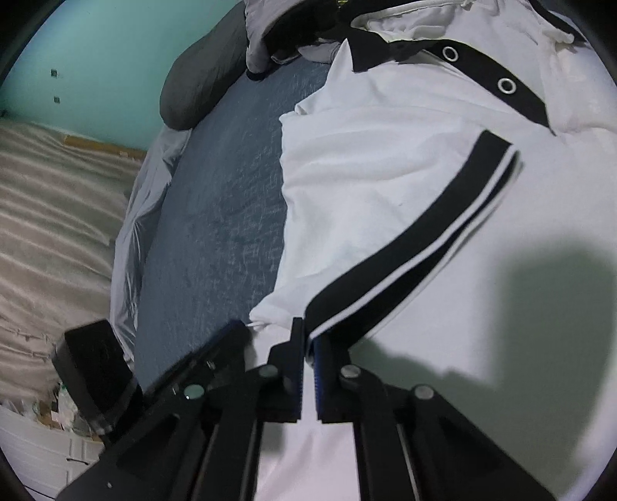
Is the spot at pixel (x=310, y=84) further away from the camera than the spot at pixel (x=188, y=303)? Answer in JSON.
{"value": false}
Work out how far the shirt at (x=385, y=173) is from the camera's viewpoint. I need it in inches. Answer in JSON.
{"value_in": 4.7}
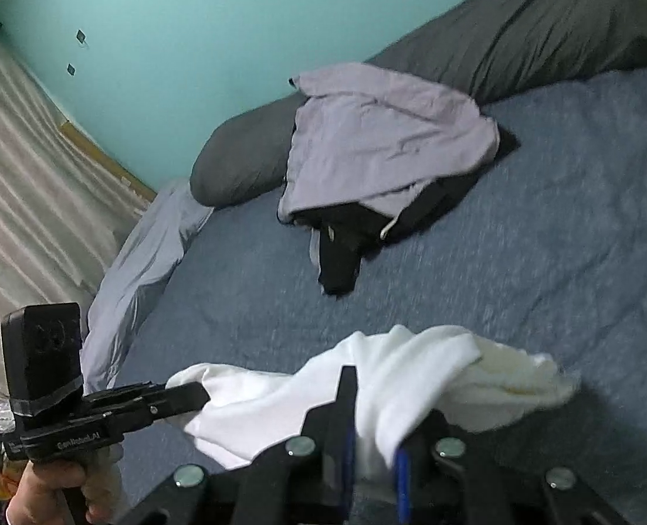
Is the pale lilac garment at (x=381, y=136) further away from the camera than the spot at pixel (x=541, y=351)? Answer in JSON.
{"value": true}
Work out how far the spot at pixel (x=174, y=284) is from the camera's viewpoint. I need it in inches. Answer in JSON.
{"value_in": 50.4}
